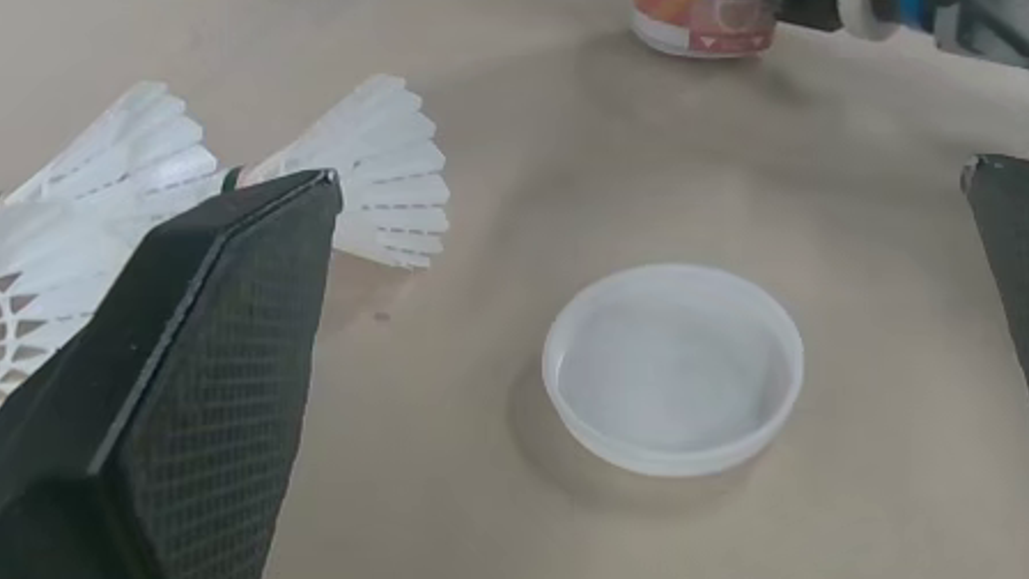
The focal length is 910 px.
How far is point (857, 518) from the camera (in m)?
0.206
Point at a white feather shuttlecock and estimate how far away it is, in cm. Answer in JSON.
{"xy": [373, 134], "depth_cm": 28.1}
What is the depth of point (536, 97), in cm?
39.0
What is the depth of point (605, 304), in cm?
26.3
